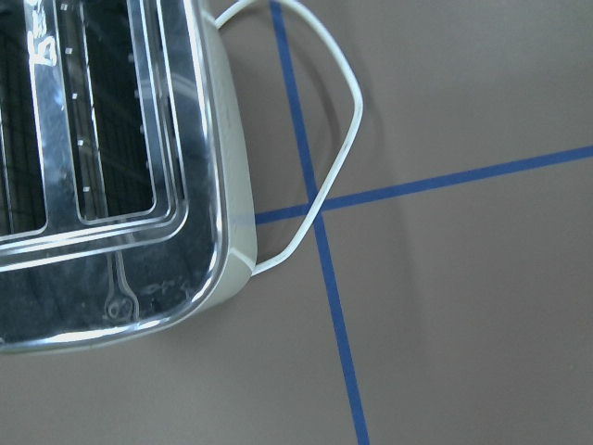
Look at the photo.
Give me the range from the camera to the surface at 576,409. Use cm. 37.2 centimetres
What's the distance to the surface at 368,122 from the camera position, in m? 0.398 metres
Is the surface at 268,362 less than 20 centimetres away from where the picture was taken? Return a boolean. false
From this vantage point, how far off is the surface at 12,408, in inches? 14.9 inches
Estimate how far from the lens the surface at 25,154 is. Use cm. 26.0 centimetres
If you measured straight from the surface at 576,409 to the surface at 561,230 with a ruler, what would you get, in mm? 157 millimetres
